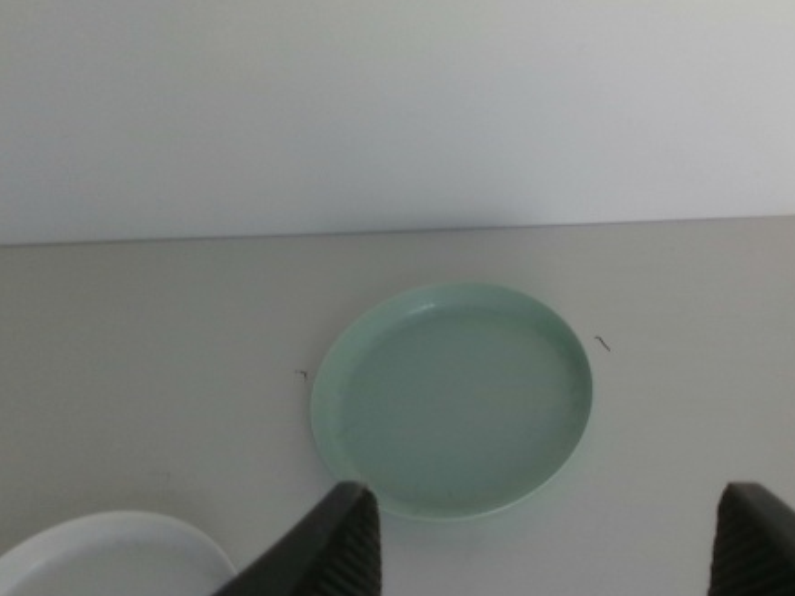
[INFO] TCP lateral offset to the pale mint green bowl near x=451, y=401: left 4.3 centimeters
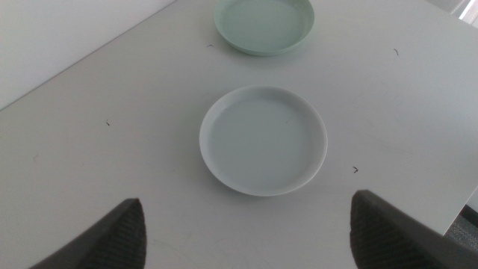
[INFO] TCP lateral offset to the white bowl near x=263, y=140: right 3.5 centimeters
